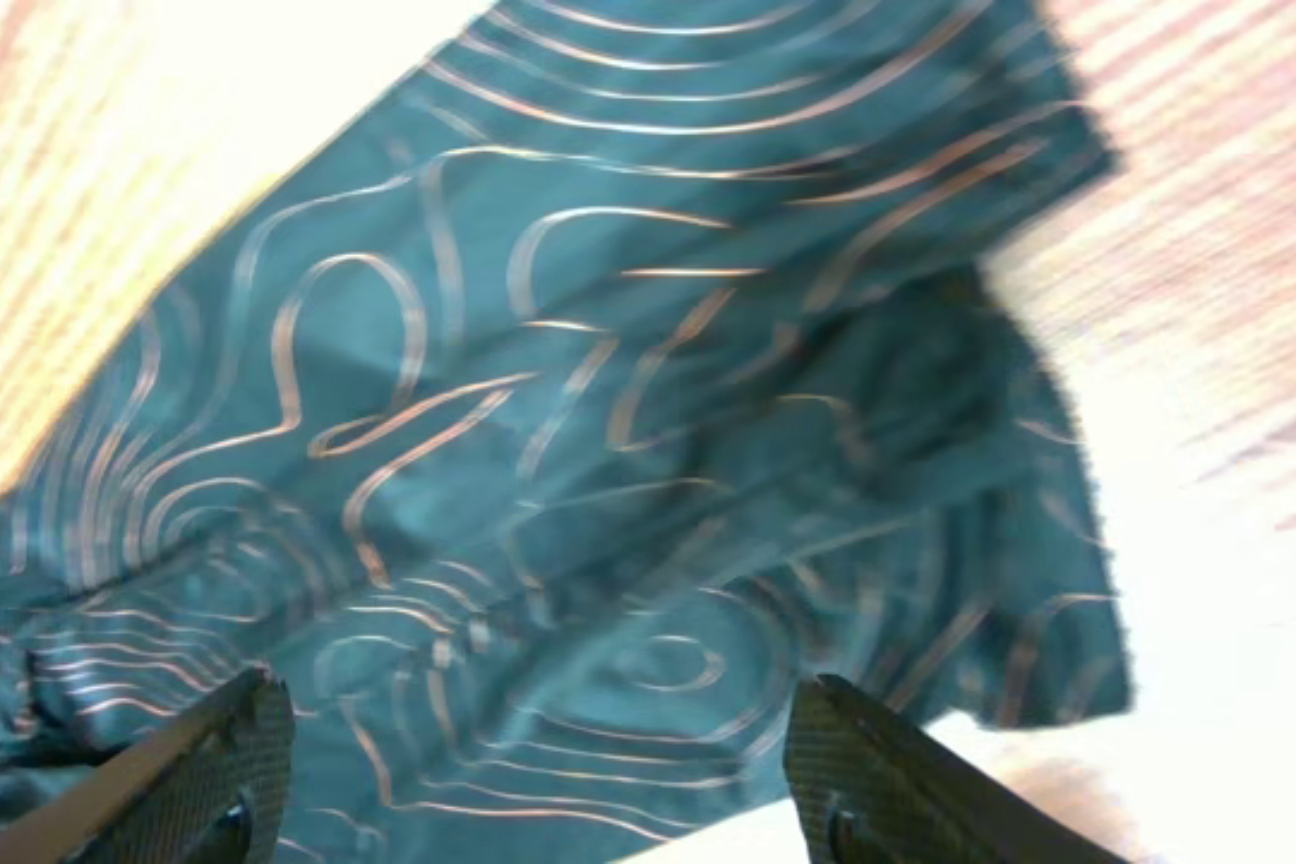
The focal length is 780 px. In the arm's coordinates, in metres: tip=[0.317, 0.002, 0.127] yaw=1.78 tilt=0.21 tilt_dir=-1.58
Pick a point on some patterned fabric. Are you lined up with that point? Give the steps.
Patterned fabric: at (562, 445)
Going straight down, the gripper lands at: (635, 391)
Offset right in the image ≈ -0.020 m
Offset up in the image ≈ -0.018 m
Image right, in the arm's axes = (cos(yaw), sin(yaw)) = (cos(1.78), sin(1.78)) = (-0.208, 0.978)
Image up, in the arm's axes = (-sin(yaw), cos(yaw)) = (-0.978, -0.208)
Move = offset right * image right + offset up * image up = -0.020 * (-0.208, 0.978) + (-0.018) * (-0.978, -0.208) = (0.022, -0.016) m
New position = tip + move = (0.317, 0.002) + (0.022, -0.016) = (0.339, -0.014) m
Length of the move = sqrt(0.022^2 + (-0.016)^2) = 0.027 m
Lined up (within 0.02 m)? 0.027 >= 0.02, so no
